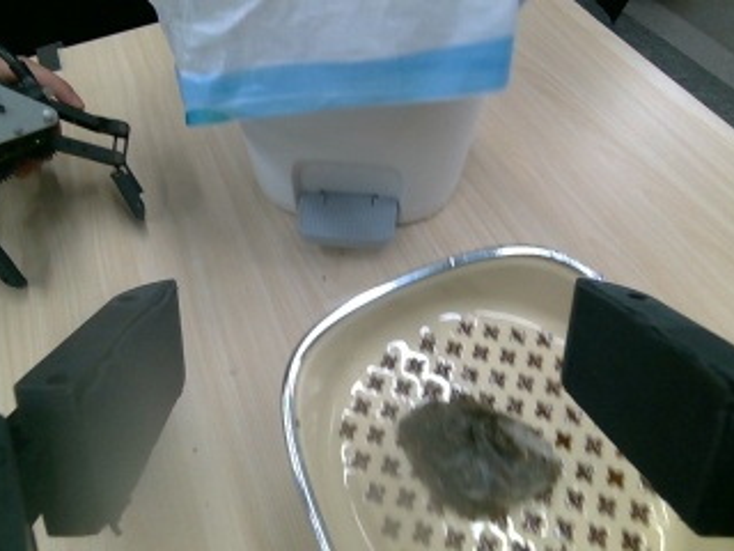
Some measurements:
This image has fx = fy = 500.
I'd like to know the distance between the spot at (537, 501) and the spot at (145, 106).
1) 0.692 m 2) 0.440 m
2
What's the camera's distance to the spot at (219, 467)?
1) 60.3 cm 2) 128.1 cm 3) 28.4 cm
3
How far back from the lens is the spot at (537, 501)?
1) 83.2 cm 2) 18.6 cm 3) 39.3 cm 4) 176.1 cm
2
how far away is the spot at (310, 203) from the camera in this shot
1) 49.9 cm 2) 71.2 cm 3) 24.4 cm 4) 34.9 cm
4
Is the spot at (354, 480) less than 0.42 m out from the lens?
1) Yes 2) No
1
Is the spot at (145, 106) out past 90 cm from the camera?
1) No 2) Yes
1
